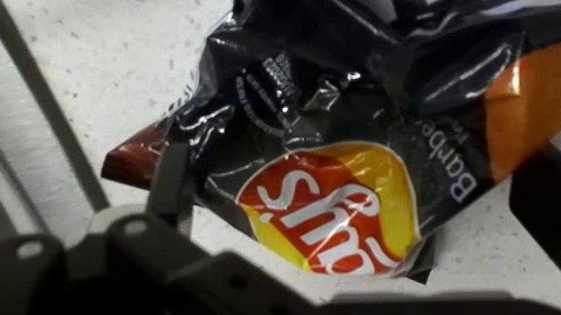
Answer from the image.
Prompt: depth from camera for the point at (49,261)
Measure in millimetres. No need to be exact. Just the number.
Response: 104

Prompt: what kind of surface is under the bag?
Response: a white speckled surface

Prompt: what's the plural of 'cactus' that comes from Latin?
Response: cacti

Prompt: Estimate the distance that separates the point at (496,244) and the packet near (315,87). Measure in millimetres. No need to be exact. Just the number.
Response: 130

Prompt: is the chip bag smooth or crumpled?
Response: It's crumpled.

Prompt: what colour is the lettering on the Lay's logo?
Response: The lettering is white.

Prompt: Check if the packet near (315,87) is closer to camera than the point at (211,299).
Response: no

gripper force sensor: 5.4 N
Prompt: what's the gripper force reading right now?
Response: 5.4 N

